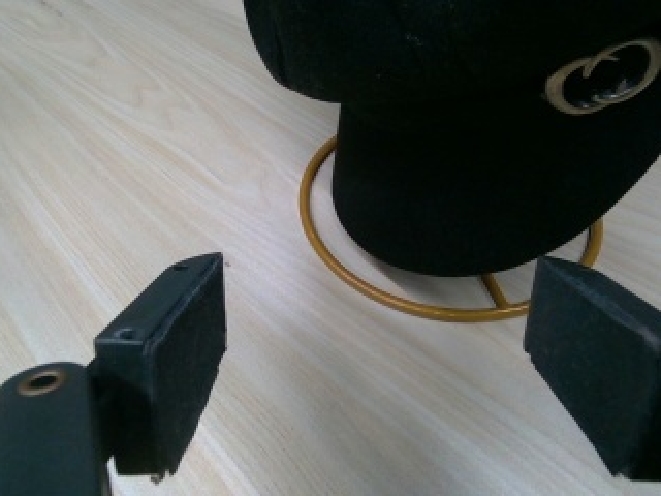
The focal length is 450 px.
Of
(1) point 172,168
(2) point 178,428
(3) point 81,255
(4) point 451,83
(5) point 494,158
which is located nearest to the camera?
(2) point 178,428

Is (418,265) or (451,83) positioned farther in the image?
(418,265)

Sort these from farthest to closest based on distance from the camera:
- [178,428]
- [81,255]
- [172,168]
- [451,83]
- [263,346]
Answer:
[172,168] > [81,255] > [263,346] > [451,83] > [178,428]

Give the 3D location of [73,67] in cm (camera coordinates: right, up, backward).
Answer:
(-20.4, 14.4, -35.4)

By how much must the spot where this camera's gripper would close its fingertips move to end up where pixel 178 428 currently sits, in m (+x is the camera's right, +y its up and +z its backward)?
(-0.034, -0.023, 0.040)

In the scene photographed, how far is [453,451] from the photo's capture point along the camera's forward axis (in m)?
0.16

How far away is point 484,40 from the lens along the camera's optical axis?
0.312ft

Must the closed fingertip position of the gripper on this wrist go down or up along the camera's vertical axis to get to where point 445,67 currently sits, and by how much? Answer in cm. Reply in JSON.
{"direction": "up", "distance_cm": 4.8}

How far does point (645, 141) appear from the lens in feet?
0.39

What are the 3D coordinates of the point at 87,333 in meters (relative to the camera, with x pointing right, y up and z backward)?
(-0.108, -0.038, -0.199)

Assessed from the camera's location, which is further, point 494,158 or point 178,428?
point 494,158

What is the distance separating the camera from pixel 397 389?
180mm

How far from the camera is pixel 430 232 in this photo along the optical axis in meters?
0.17

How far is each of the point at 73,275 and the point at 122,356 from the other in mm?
184

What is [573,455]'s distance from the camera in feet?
0.53

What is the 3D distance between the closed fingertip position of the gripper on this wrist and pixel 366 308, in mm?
95

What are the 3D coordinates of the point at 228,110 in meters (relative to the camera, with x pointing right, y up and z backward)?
(-0.070, 0.095, -0.309)

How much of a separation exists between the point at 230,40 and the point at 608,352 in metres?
0.38

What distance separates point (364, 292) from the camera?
0.684 feet

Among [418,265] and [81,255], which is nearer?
[418,265]

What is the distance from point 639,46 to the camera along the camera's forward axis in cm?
9.8

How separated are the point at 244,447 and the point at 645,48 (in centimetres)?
17.0

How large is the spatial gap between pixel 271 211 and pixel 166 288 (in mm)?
166

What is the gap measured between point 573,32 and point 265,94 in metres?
0.26

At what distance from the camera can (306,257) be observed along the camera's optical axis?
224 millimetres

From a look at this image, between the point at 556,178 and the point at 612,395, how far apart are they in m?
0.07

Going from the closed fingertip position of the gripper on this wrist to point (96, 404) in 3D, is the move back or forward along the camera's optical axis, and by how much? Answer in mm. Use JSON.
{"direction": "back", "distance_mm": 54}
